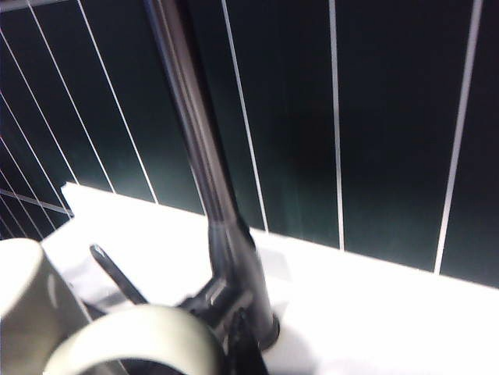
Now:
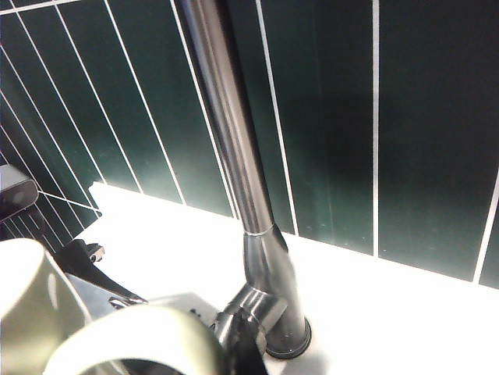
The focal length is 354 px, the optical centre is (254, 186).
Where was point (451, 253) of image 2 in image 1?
[410, 245]
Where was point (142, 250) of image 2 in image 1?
[115, 252]
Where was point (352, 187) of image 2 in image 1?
[317, 182]
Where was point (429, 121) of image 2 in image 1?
[383, 116]
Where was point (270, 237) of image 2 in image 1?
[234, 230]
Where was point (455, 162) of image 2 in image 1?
[409, 156]
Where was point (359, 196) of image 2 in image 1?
[323, 191]
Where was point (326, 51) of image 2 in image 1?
[287, 50]
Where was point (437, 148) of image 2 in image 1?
[391, 142]
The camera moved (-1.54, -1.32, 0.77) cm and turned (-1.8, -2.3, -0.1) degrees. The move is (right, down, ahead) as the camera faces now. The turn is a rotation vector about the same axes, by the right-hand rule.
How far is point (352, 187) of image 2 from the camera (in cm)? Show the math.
Match in image 1: (317, 182)
Lens distortion: small
With the camera's turn undone = (317, 182) rotated by (1.8, 2.3, 0.1) degrees = (332, 171)
Shift in x = 332 - 352 = -20 px
Pixels from centre = 332 - 254 = 78 px
Depth = (focal length × move right - pixels from centre × move ahead) / shift = (354 × (-1.54) - 78 × 0.77) / (-20) = (-545.16 - 60.06) / (-20) = -605.22 / (-20) = 30.3 cm
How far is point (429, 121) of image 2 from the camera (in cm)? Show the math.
Match in image 1: (383, 116)
Lens distortion: small
With the camera's turn undone = (383, 116) rotated by (1.8, 2.3, 0.1) degrees = (400, 103)
Shift in x = 400 - 429 = -29 px
Pixels from centre = 400 - 254 = 146 px
Depth = (focal length × move right - pixels from centre × move ahead) / shift = (354 × (-1.54) - 146 × 0.77) / (-29) = (-545.16 - 112.42) / (-29) = -657.58 / (-29) = 22.7 cm
